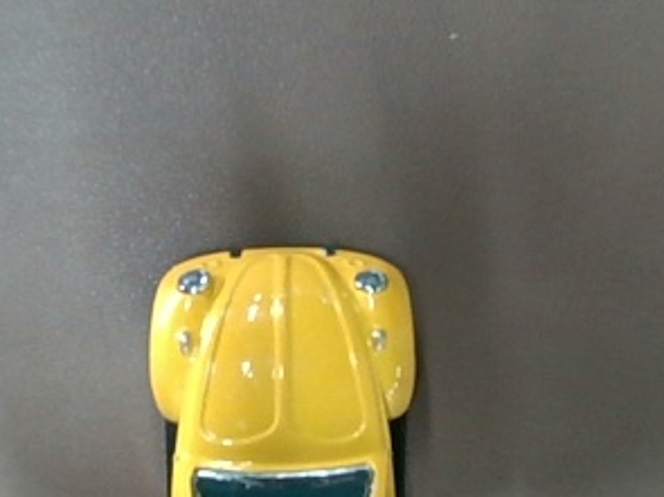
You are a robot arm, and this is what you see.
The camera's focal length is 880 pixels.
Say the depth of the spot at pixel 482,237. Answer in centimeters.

Approx. 17.0 cm.

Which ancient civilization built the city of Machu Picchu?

The Inca civilization

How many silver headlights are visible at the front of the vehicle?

Two headlights

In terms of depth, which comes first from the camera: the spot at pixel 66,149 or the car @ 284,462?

The car @ 284,462.

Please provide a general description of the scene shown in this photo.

A yellow toy car with a rounded hood and a dark windshield is seen from above on a plain grey-brown surface. Only the front part of the car is visible, as the rest extends beyond the bottom edge of the frame. The remainder of the surface is largely empty.

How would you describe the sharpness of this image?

The image is somewhat soft and grainy, with fine details slightly blurred.

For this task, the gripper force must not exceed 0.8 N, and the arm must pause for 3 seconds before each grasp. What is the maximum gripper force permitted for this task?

The maximum permitted gripper force is 0.8 N.

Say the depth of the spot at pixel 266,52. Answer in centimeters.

Approx. 16.5 cm.

